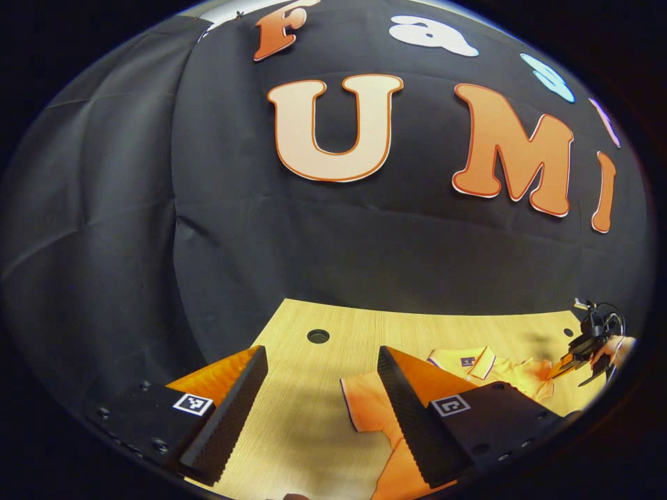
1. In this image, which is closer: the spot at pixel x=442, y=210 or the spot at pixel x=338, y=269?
the spot at pixel x=442, y=210
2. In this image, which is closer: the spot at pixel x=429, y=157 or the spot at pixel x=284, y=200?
the spot at pixel x=429, y=157
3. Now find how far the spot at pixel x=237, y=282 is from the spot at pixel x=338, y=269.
about 28.6 cm
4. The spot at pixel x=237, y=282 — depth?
about 57.4 cm
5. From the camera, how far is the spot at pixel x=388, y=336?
about 50.5 cm
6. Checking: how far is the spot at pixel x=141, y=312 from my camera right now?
about 39.1 cm
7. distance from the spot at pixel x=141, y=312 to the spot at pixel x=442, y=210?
about 77.3 cm
